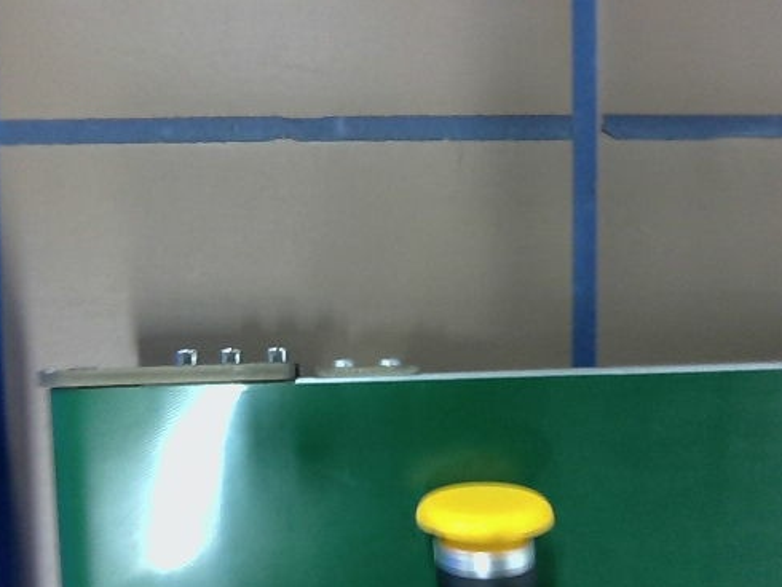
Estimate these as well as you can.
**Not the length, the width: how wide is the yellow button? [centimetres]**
about 2.1 cm

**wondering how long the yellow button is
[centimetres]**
about 4.2 cm

